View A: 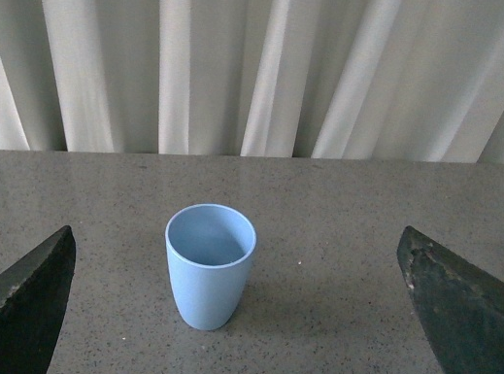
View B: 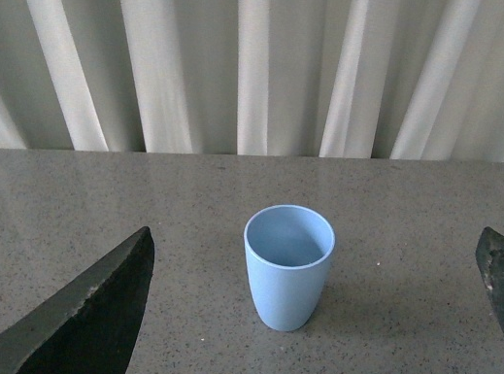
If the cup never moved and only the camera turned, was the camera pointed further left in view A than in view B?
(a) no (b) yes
a
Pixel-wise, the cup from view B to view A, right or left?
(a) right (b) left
b
